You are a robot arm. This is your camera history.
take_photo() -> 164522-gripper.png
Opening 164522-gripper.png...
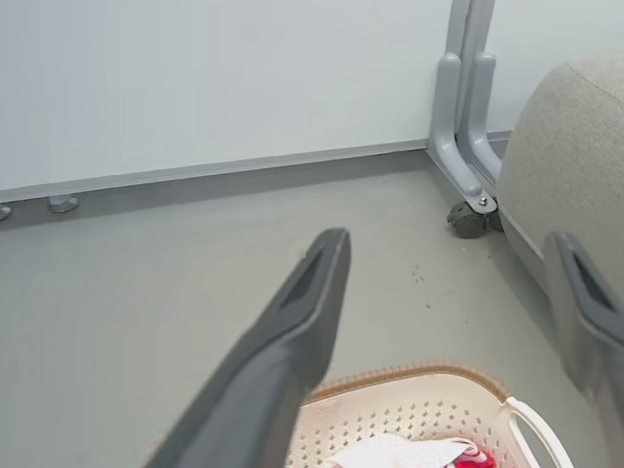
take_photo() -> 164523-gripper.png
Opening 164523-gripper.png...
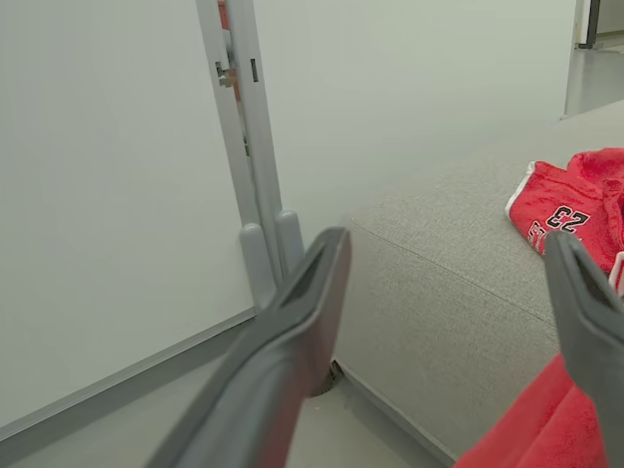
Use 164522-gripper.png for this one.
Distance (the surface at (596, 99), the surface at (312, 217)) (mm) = 468
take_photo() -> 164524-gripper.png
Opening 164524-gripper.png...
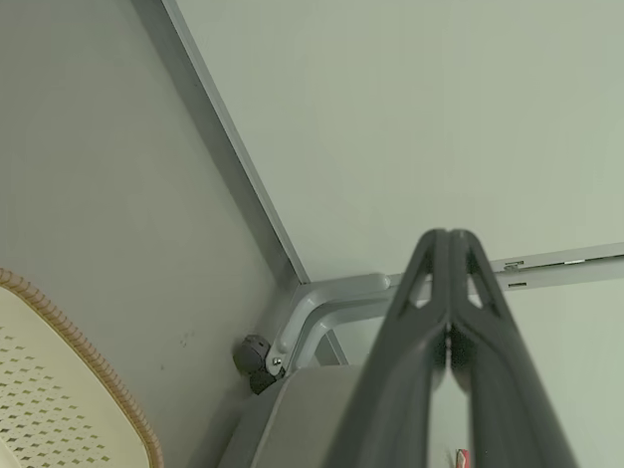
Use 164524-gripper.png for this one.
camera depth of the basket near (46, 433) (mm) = 523
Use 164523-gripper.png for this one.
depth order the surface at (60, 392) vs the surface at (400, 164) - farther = surface at (400, 164)
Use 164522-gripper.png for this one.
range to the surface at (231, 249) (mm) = 763
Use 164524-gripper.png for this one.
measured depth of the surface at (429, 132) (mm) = 746
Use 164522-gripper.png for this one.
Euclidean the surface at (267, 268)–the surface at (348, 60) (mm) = 329
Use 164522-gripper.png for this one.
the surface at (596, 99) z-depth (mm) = 470
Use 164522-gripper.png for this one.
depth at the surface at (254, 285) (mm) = 707
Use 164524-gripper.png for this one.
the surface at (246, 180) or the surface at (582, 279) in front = surface at (582, 279)
